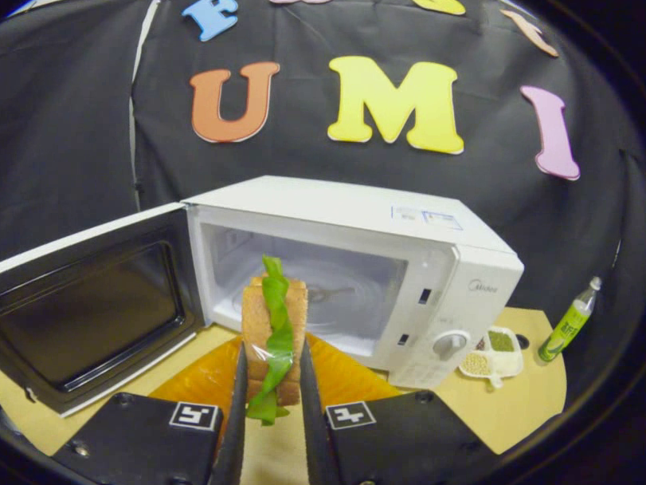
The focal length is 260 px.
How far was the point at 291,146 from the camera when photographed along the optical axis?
647mm

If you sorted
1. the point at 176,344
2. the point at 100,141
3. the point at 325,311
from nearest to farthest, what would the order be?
the point at 176,344 → the point at 325,311 → the point at 100,141

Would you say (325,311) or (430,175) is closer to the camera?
(325,311)

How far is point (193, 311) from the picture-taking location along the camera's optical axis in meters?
0.349

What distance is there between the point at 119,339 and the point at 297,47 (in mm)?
845

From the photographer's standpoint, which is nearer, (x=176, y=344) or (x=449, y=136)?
(x=176, y=344)

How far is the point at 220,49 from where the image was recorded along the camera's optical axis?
0.530m

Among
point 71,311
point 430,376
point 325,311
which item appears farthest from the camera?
point 325,311

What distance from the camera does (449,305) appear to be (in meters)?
0.242

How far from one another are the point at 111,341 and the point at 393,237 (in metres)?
0.355

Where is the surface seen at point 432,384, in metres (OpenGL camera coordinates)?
(0.169, -0.220, -0.284)

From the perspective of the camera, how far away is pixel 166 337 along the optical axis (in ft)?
0.981

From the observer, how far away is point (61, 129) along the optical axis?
0.406m

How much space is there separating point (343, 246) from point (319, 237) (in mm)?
29

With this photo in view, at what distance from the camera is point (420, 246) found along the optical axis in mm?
254

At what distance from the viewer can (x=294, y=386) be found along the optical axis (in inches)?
4.22

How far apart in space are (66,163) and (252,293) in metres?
0.919

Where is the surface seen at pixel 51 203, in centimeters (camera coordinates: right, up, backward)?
(-86.5, 14.8, -46.0)

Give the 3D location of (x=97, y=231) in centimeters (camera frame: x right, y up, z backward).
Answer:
(-21.3, 1.1, -17.4)

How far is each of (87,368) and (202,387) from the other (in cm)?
26.4

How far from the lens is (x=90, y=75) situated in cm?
39.9

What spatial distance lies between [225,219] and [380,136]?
494 millimetres
